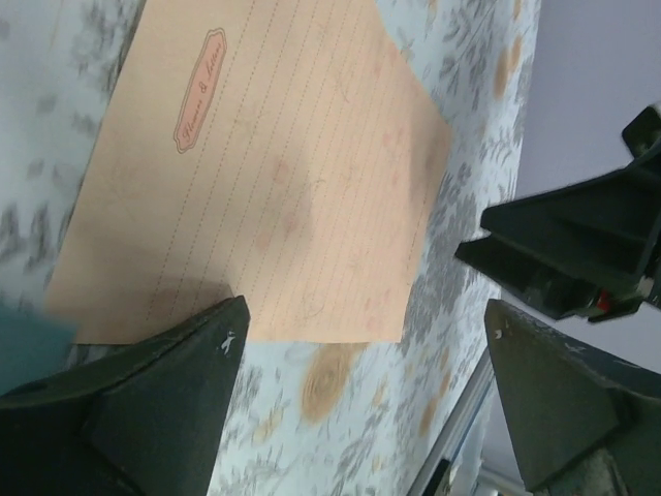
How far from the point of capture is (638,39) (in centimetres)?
39.9

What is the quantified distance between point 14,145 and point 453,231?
29.5cm

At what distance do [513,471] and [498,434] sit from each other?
0.078m

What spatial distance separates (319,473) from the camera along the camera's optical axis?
240 millimetres

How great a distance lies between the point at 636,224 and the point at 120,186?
233 millimetres

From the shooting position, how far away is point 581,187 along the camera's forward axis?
0.222 m

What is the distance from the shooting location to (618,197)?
0.726 ft

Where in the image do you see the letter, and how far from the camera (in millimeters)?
(270, 176), 155 millimeters

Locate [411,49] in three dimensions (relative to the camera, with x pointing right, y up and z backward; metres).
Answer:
(0.040, 0.098, -0.217)

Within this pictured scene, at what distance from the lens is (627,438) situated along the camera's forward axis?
64 millimetres

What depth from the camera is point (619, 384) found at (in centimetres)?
7.3

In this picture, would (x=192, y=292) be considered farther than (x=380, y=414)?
No

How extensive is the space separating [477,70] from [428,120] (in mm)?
84

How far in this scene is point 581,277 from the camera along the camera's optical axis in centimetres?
21.4

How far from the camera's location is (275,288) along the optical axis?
172 mm

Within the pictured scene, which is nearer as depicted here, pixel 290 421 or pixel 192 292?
pixel 192 292

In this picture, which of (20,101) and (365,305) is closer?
(20,101)

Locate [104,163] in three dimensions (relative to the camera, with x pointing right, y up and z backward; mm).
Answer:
(-52, 20, -108)
